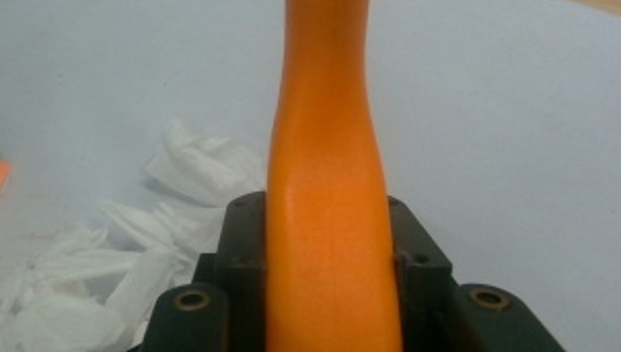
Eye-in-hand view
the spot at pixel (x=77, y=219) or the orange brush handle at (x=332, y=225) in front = orange brush handle at (x=332, y=225)
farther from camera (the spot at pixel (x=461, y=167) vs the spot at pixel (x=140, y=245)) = spot at pixel (x=461, y=167)
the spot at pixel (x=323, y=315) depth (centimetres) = 7.2
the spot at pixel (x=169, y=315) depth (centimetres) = 6.5
